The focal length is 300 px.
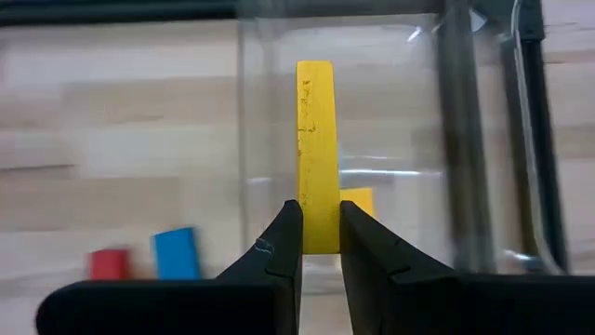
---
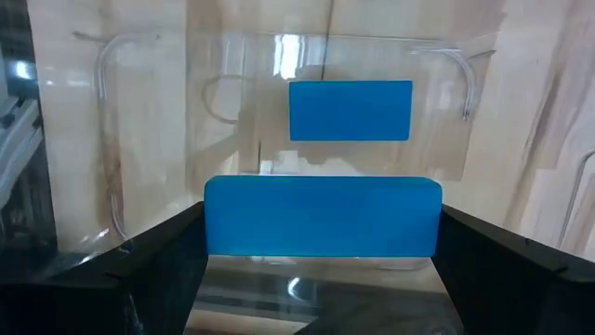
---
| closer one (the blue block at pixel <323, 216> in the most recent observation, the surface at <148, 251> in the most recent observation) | The surface at <148, 251> in the most recent observation |
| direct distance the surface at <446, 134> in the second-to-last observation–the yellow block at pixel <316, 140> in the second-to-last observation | 18.9cm |
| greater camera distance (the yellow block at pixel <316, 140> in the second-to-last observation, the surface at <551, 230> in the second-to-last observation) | The surface at <551, 230> in the second-to-last observation |
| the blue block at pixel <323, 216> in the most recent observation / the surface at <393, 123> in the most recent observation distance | 7.7cm |
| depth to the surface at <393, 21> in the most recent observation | 16.9cm |
